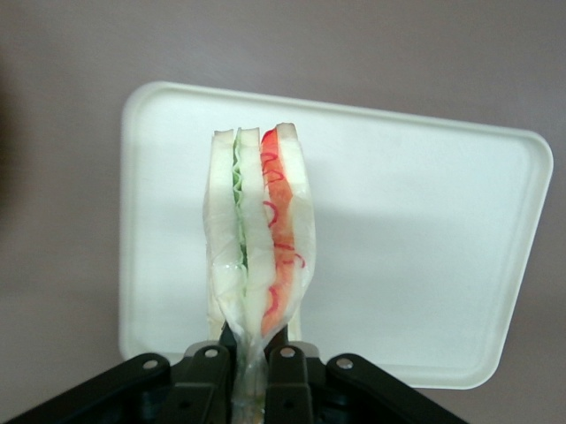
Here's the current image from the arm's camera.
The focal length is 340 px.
Query: Which is closer to the camera if you compare the tray at column 415, row 239 and the wrapped sandwich at column 258, row 256?
Result: wrapped sandwich
Query: Depth reading at the point at column 138, row 111 (cm)?
Result: 28.7
Query: Depth to the point at column 43, row 198, please. Use cm.
Result: 30.0
Query: Measure the straight-line distance from the wrapped sandwich at column 258, row 256 to the tray at column 415, row 239. Use cm.
Result: 24.1
